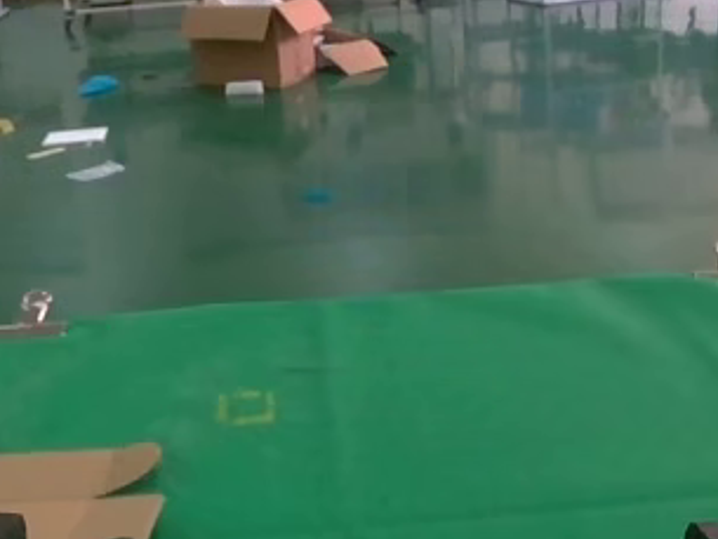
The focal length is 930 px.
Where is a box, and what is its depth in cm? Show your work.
Pixel: (238, 45)
Endpoints: (190, 49), (315, 40)
Size in the image = √((315 − 190)² + (49 − 40)²) = 125 px
Actual size ≈ 61.4 cm
Distance = focal length × actual size / size in the image = 930 × 61.4 / 125 = 456.8 cm
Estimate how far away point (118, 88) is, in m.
5.02
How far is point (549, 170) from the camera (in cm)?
345.9
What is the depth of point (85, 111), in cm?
460.5
